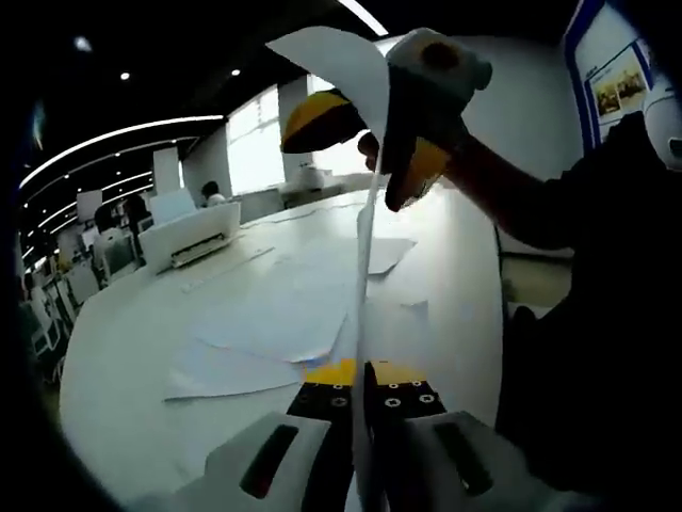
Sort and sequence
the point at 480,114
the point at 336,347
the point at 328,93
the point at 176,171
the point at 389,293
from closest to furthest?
1. the point at 328,93
2. the point at 336,347
3. the point at 389,293
4. the point at 480,114
5. the point at 176,171

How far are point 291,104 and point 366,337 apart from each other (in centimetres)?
347.3

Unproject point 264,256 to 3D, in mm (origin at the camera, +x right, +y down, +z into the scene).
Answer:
(-249, 0, 559)

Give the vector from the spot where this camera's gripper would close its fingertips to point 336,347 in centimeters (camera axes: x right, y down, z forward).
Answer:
(-2.3, 5.2, 11.5)

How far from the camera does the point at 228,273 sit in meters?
0.474

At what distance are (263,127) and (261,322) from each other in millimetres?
3904

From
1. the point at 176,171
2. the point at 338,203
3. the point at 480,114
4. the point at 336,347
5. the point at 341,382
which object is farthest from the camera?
the point at 176,171

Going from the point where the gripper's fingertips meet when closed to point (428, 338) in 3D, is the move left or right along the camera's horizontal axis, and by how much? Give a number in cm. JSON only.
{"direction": "right", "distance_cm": 8.2}

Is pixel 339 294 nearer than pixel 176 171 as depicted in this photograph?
Yes

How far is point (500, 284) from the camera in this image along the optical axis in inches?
12.39

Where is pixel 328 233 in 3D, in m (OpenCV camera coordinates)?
(-0.095, -0.074, 0.708)

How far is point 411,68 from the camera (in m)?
0.126

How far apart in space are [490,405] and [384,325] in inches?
6.31

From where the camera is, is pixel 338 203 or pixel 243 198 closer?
pixel 338 203

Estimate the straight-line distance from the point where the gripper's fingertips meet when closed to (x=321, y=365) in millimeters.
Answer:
115

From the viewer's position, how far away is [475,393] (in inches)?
6.08

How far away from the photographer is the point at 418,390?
0.075 m

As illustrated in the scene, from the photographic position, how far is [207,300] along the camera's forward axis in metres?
0.359

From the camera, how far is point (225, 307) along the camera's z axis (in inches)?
13.07

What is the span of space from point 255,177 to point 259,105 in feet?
4.465

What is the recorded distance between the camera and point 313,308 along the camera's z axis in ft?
1.039

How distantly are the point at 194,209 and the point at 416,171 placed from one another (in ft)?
3.557

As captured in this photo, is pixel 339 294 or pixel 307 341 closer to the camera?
pixel 307 341

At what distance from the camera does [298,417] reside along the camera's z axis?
59 millimetres

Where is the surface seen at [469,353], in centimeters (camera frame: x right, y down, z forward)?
(11.7, 10.3, 20.2)

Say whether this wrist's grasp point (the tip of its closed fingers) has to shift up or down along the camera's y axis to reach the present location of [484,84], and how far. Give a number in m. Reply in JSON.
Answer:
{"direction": "up", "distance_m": 0.206}

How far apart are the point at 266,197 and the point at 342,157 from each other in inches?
46.43
